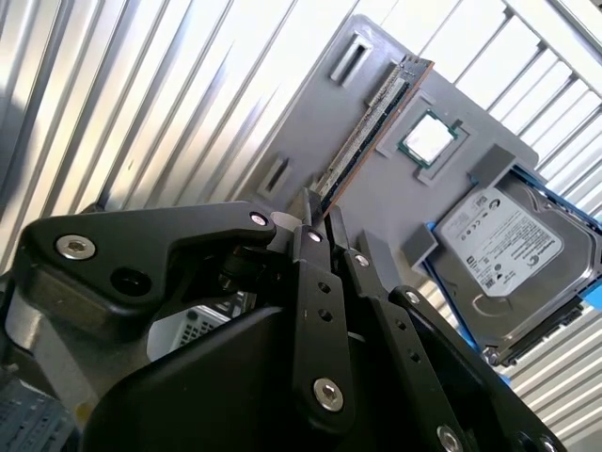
The point at (269, 326) and the ram @ (372, 131): how much farther off is the second one?
5.9 cm
The point at (81, 364) and the point at (340, 252): how much farther off is the second one?
6.7 cm
The point at (578, 240) and the point at (458, 271): how much farther off is the second one?
7.2 cm
how far away is the point at (549, 236) from the camera in this shot
24.3 cm
